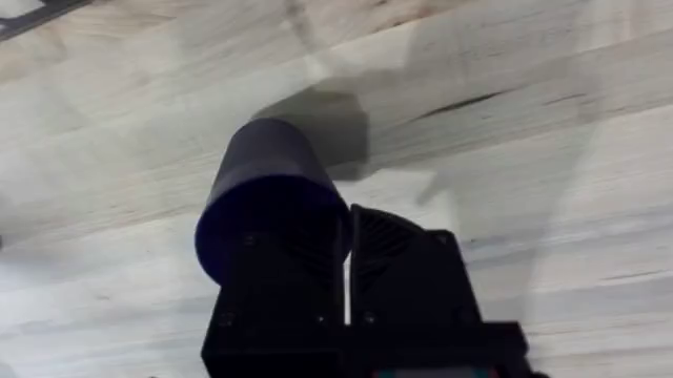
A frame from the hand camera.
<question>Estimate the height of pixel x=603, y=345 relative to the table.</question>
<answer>0 mm</answer>
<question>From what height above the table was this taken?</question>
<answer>247 mm</answer>
